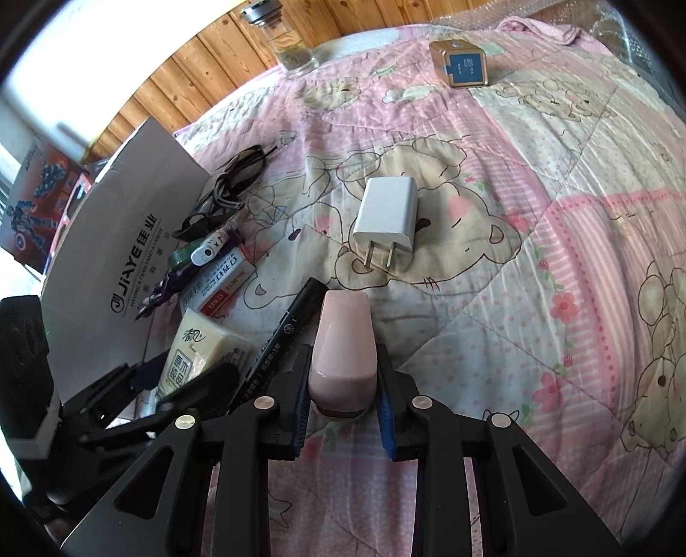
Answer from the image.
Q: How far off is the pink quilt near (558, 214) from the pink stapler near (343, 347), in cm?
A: 14.3
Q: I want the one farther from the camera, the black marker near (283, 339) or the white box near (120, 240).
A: white box
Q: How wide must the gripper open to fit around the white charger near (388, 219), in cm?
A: 3.2
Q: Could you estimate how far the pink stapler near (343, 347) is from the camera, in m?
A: 0.093
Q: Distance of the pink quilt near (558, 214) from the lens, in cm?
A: 11.2
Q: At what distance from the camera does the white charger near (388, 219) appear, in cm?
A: 13.5
